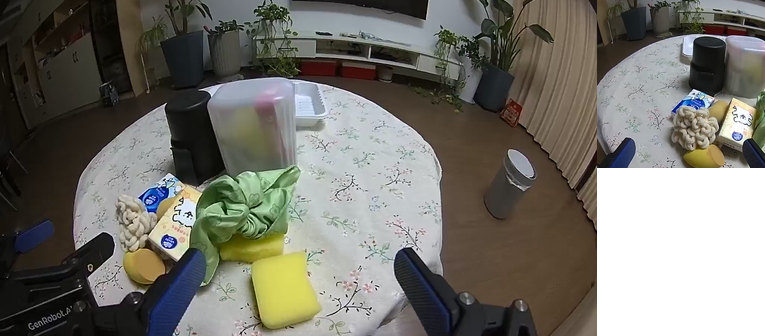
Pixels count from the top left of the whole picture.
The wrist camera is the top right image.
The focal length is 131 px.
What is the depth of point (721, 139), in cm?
18.0
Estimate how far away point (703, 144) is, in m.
0.170
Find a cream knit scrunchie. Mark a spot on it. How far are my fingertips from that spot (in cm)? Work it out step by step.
Where the fingertips would meet: at (687, 136), depth ≈ 13.1 cm
Cream knit scrunchie: at (694, 130), depth ≈ 18.2 cm
Forward = object depth - fingertip depth = 18.2 - 13.1 = 5.1 cm
Right of the fingertips ≈ 1.0 cm
Down from the fingertips ≈ 0.5 cm
Total distance = √(forward² + right² + down²) = √(5.1² + 1.0² + 0.5²) = 5.2 cm
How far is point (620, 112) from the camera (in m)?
0.263
